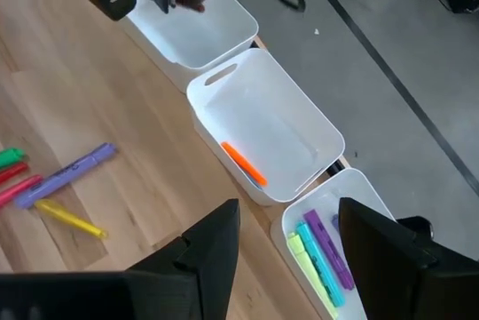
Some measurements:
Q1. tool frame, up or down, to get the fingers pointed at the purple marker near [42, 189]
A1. down

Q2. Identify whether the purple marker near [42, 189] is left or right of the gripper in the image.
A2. left

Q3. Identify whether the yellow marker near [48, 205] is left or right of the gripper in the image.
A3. left

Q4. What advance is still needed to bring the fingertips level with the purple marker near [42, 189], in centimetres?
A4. 20.6

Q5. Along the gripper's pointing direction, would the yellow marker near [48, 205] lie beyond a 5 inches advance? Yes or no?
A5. Yes.

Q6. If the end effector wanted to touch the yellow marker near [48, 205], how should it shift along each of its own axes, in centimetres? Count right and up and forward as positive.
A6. (-26.7, -11.3, 20.2)

